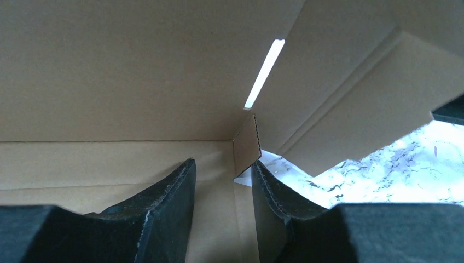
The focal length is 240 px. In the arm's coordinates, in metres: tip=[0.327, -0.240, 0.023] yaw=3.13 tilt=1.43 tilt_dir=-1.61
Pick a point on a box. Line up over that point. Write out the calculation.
Box: pixel (128, 73)
Where the gripper would land: (220, 169)
Error right in the image ≈ -0.050 m
Error up in the image ≈ 0.010 m
Image right, in the arm's axes = (cos(yaw), sin(yaw)) = (cos(3.13), sin(3.13)) = (-1.000, 0.012)
Image up, in the arm's axes = (-sin(yaw), cos(yaw)) = (-0.012, -1.000)
Move = error right × image right + error up × image up = -0.050 × (-1.000, 0.012) + 0.010 × (-0.012, -1.000) = (0.050, -0.011) m
Target = tip + move = (0.327, -0.240) + (0.050, -0.011) = (0.377, -0.251) m
Length of the move = √(0.050² + (-0.011)²) = 0.051 m
Lined up to begin with (within 0.02 m)? 0.051 ≥ 0.02, so no
